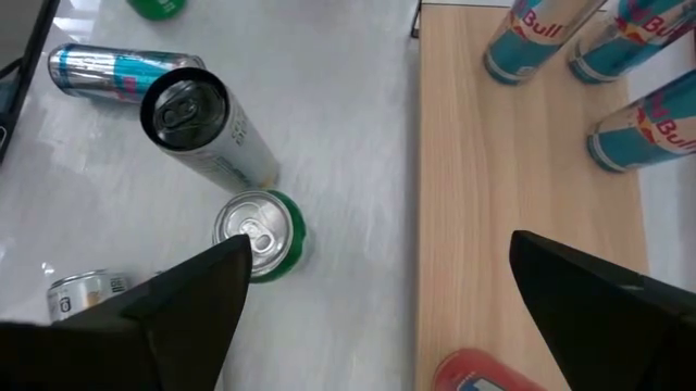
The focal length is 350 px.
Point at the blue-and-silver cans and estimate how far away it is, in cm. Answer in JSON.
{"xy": [643, 124], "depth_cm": 25.5}
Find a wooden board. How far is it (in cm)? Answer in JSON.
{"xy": [477, 217], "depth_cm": 31.0}
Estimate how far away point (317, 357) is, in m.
0.326
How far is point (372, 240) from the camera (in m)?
0.348
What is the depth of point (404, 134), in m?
0.371
